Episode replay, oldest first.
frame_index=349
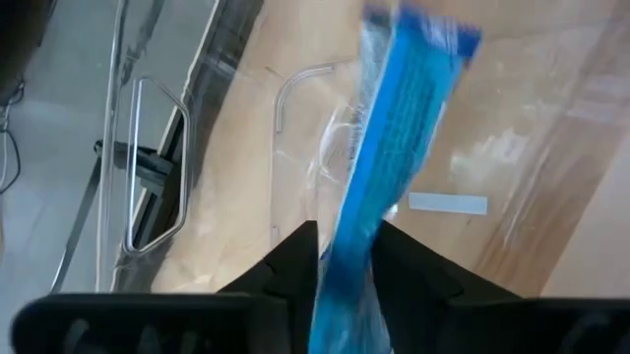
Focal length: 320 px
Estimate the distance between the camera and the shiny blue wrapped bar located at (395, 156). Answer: The depth is 3.8 inches.
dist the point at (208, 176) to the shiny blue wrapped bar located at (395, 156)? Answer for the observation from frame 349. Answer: Just about 6.7 inches.
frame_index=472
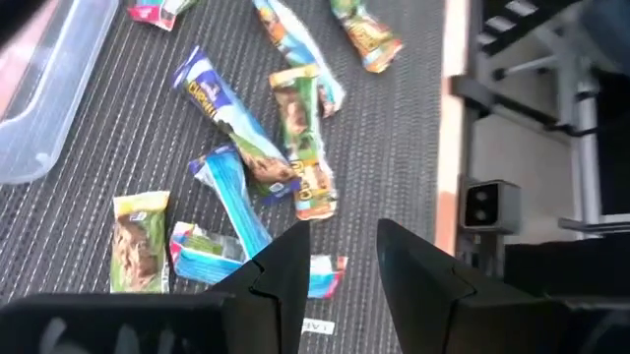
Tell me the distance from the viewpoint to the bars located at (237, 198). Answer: About 8.9 inches from the camera.
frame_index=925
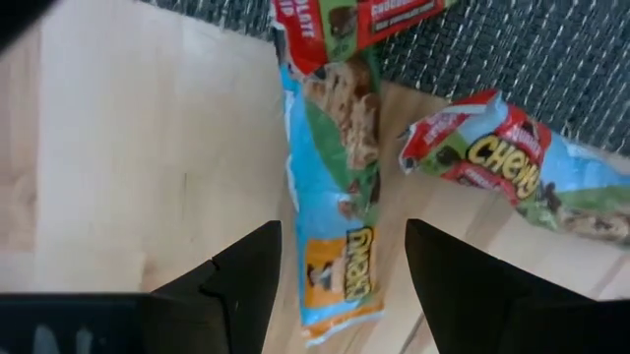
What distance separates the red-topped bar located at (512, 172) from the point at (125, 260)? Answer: 6.1 inches or so.
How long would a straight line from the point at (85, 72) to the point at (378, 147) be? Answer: Estimated: 4.2 inches.
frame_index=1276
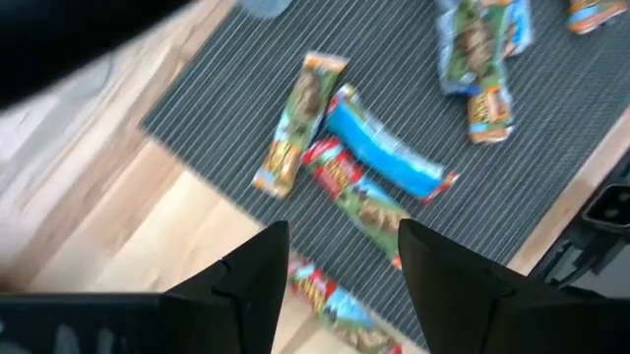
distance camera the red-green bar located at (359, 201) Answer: The red-green bar located at (359, 201) sits about 11.2 inches away.
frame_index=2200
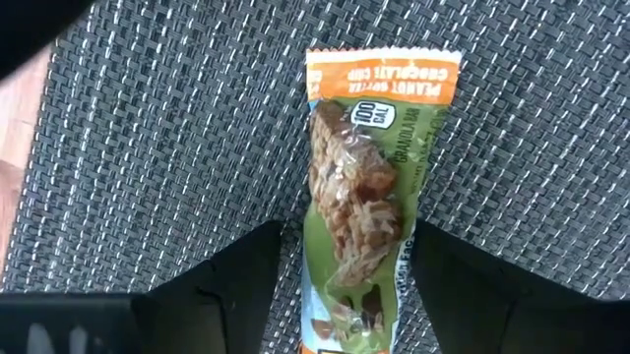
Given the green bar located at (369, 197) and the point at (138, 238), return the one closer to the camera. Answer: Should be the green bar located at (369, 197).
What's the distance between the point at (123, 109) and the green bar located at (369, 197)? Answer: About 3.2 inches.
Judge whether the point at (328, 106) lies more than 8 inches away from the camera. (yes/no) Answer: no
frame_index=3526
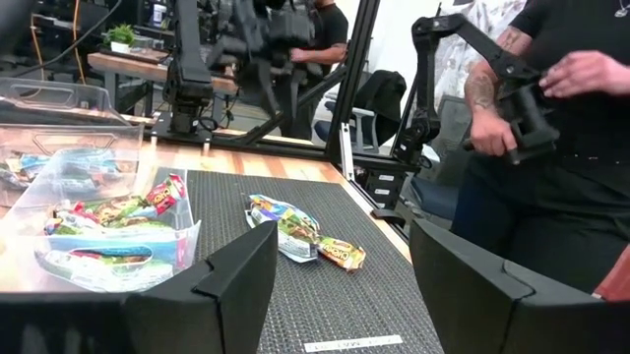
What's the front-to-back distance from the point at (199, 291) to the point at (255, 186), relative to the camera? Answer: About 20.9 inches further away.
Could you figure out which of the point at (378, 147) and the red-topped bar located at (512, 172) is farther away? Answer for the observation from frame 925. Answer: Looks like the point at (378, 147).
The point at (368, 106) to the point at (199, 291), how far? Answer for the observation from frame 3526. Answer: Around 109.4 inches, point to point.
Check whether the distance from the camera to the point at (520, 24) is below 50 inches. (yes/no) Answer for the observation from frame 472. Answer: yes
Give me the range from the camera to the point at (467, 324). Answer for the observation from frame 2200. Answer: Approximately 2.8 inches.
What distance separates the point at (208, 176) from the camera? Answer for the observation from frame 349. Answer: Somewhere near 9.2 inches.
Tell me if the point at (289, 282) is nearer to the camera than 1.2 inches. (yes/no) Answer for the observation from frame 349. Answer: no
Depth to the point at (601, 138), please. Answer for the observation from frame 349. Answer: Roughly 5.7 inches.
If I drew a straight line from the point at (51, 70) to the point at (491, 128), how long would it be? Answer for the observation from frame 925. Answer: That's roughly 5.7 inches.
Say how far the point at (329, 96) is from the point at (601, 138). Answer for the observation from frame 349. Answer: approx 5.5 inches
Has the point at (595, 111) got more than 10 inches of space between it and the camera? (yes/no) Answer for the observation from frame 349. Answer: no
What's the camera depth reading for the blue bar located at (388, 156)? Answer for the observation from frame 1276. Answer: Estimated at 11.1 inches.
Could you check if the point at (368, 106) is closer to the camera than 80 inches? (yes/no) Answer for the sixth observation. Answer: no
